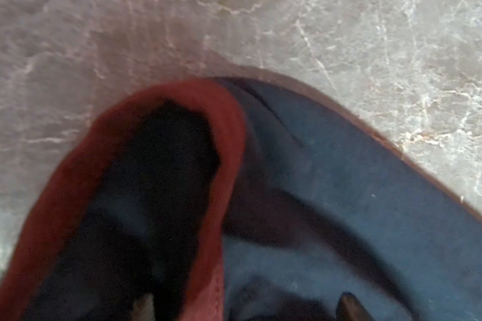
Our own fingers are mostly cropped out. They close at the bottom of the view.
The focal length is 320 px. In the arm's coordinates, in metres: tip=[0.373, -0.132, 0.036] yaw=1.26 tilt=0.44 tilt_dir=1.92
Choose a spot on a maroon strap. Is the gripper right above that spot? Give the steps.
Maroon strap: at (66, 202)
Spot straight below the gripper: (215, 260)
Error right in the picture ≈ -0.046 m
Error up in the picture ≈ 0.031 m
Picture right, in the arm's axes = (cos(yaw), sin(yaw)) = (cos(1.26), sin(1.26)) = (0.306, 0.952)
Picture up, in the arm's axes = (-sin(yaw), cos(yaw)) = (-0.952, 0.306)
Move = error right × picture right + error up × picture up = -0.046 × (0.306, 0.952) + 0.031 × (-0.952, 0.306) = (-0.044, -0.034) m
Target = tip + move = (0.373, -0.132) + (-0.044, -0.034) = (0.329, -0.166) m
Length of the move = √((-0.044)² + (-0.034)²) = 0.056 m
Lined up (within 0.02 m)? 0.056 ≥ 0.02, so no
